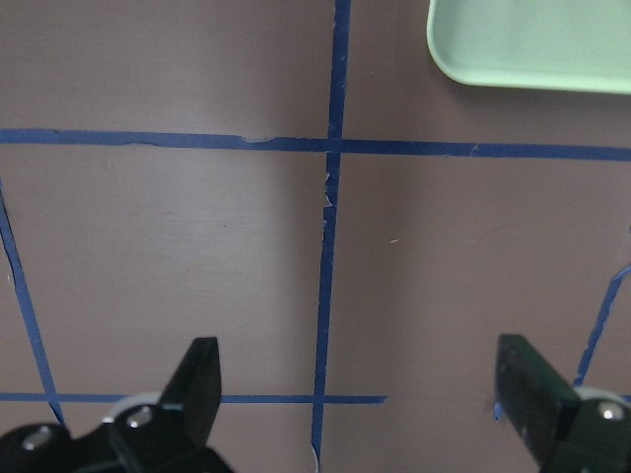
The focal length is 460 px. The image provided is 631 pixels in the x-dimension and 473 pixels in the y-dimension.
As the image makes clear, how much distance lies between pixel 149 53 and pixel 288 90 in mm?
90

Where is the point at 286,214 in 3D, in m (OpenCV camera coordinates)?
(-0.027, -0.015, 0.340)

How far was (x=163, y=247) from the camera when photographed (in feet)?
1.14

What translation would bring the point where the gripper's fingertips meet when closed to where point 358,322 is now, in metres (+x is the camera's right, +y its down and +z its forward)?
(0.018, 0.035, 0.226)

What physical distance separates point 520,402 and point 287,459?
381 millimetres

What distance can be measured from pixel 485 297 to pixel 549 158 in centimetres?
12.1

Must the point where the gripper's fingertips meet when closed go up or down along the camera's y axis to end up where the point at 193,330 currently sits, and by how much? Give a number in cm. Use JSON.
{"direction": "down", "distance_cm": 4.0}

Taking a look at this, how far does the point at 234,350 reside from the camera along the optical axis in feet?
1.28

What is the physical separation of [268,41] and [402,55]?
0.09m

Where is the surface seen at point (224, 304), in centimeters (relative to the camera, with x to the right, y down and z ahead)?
(-8.0, 5.6, 37.1)

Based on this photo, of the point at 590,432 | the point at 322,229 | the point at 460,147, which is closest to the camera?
the point at 590,432

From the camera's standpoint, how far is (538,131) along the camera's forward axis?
1.055 feet

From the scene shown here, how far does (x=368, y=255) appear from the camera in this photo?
35.8cm

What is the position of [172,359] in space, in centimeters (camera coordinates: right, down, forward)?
(-12.9, 10.6, 39.3)

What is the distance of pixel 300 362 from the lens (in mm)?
400

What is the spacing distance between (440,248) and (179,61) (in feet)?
0.75

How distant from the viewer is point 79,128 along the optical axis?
1.009ft

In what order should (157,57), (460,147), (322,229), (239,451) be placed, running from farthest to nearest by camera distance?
(239,451) → (322,229) → (460,147) → (157,57)

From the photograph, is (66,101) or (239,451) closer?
(66,101)

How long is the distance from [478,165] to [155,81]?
8.95 inches

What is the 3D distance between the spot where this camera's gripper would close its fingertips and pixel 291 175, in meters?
0.19

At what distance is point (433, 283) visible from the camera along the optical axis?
0.37m

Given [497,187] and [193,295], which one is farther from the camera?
[193,295]

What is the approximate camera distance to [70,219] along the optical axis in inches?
13.16

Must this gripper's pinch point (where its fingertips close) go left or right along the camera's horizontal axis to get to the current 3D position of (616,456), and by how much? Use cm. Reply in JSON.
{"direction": "right", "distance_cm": 4.1}

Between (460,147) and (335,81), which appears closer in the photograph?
(335,81)

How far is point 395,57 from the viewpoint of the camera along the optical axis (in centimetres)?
29.7
